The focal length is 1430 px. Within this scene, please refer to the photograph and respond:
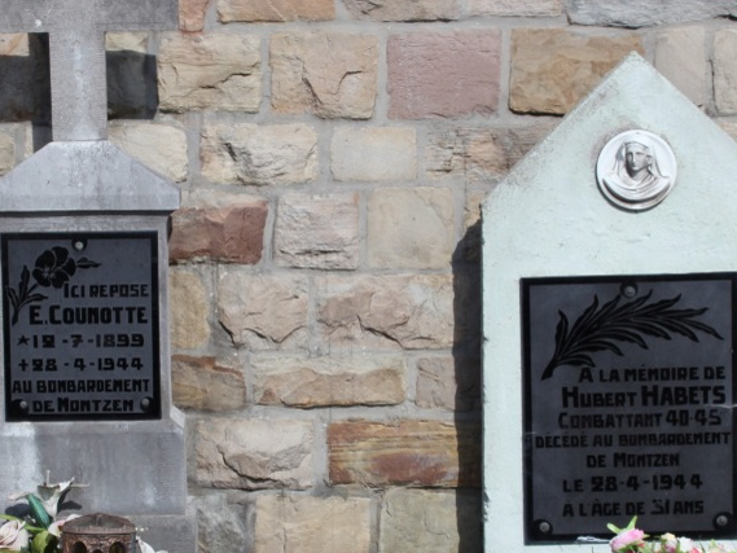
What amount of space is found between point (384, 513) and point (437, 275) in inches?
35.1

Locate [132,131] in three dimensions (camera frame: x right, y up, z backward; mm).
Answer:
(-850, 523, -5148)

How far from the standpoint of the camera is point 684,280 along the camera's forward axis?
4886 millimetres

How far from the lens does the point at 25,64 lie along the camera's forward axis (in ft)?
17.0

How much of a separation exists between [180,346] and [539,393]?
1.30m

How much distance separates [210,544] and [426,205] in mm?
1463

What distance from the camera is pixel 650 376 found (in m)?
4.88

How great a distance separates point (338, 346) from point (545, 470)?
87cm

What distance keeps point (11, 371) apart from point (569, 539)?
78.6 inches

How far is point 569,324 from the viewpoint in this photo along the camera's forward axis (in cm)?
487

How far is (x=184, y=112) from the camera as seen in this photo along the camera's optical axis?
5.14 m

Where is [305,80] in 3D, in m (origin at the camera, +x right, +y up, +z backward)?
(-0.23, 0.70, -5.15)

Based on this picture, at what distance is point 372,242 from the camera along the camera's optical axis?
515cm

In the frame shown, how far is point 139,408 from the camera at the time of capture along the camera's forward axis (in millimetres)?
4861

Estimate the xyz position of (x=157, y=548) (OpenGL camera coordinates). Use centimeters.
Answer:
(-71, -91, -472)

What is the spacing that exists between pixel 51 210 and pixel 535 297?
5.46 feet

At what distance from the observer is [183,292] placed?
202 inches

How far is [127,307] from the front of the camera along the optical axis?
485cm
